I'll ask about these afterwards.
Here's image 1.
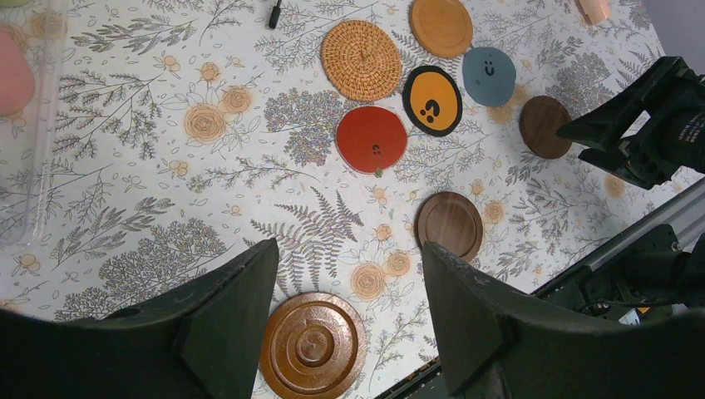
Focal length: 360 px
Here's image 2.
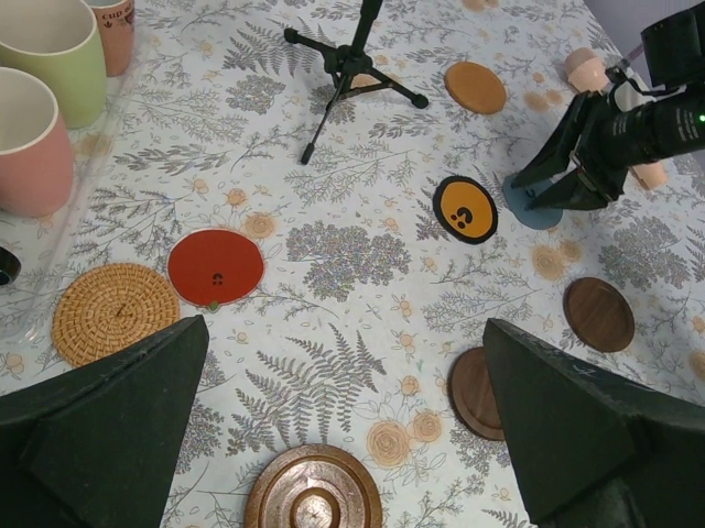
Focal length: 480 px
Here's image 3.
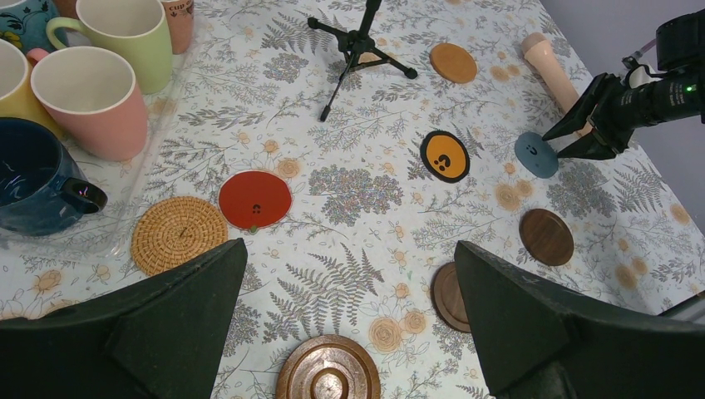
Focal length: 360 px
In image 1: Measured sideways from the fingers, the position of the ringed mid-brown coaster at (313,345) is 39mm left.
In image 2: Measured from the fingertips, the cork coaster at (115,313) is 316mm away.
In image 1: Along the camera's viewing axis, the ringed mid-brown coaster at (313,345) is 360mm out.
